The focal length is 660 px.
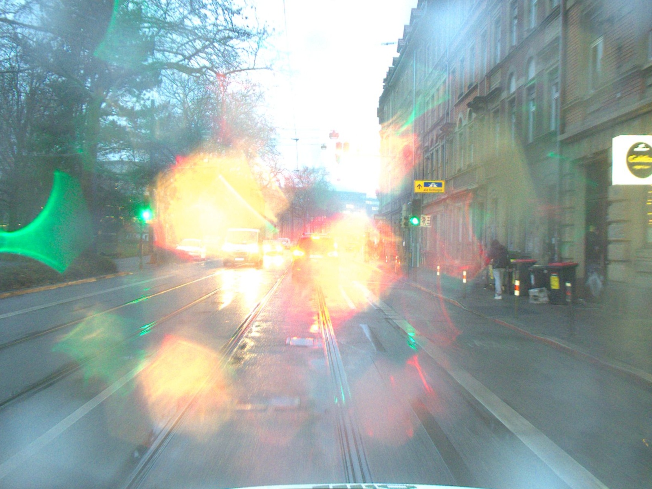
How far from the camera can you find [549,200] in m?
19.7

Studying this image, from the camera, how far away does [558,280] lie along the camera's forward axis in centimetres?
1698

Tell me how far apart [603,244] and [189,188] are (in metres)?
33.9

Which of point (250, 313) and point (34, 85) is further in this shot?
point (34, 85)

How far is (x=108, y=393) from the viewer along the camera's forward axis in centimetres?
656

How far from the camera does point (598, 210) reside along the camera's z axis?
55.6 feet

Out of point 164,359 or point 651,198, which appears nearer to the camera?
point 164,359

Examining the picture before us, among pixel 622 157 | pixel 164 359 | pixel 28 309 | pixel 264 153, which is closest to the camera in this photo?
pixel 164 359

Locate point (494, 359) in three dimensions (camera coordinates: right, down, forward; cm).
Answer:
(235, 154, 919)

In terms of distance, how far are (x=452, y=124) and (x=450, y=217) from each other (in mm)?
5881

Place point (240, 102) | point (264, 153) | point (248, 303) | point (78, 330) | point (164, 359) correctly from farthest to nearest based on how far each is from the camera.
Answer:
point (264, 153), point (240, 102), point (248, 303), point (78, 330), point (164, 359)

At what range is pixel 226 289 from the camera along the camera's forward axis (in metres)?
20.3

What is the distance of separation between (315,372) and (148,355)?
2.16 metres

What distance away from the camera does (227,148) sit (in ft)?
168

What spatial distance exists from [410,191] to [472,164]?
9.43 ft

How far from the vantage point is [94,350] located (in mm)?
8915

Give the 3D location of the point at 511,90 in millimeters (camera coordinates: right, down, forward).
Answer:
(6682, -5278, 23595)

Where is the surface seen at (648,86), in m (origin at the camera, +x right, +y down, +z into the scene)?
(6.87, -3.22, 13.98)

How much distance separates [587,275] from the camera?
57.6ft

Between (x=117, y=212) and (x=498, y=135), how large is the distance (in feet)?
110

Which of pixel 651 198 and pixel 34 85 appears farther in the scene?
pixel 34 85

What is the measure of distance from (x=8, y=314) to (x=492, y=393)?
10010 millimetres

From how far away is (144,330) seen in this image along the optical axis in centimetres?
1088
